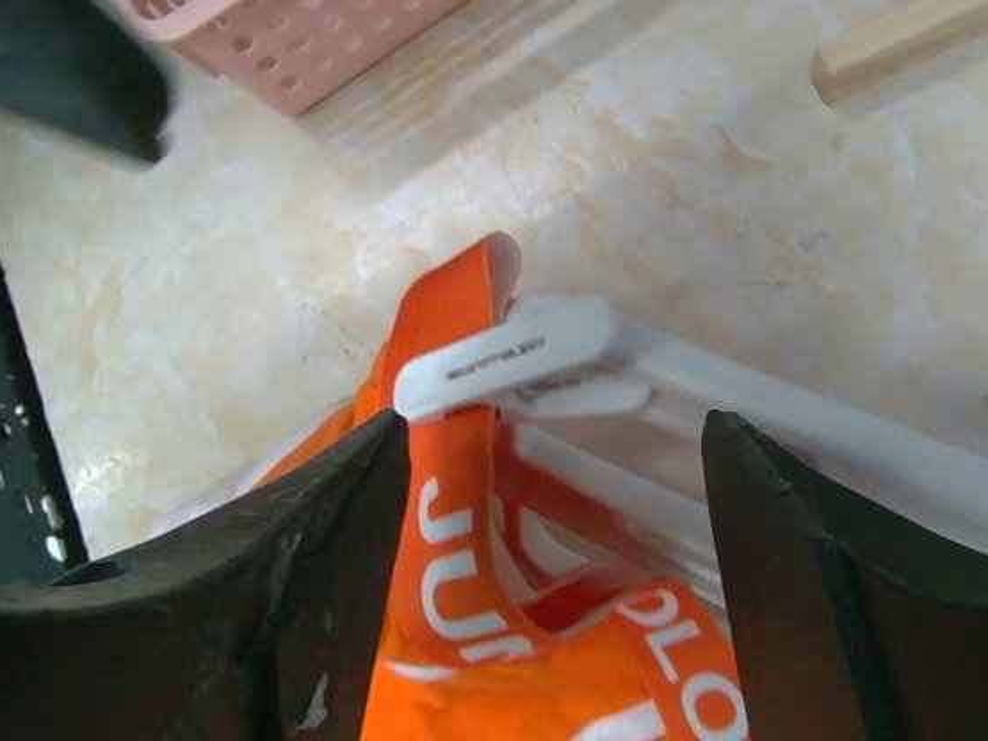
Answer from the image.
Quick one: lateral offset from the jaws to the orange cloth at (599, 659) in centimeters? right by 0.9
Quick one: depth of the orange cloth at (599, 659) in centimeters? Leave out the unit. 22.4
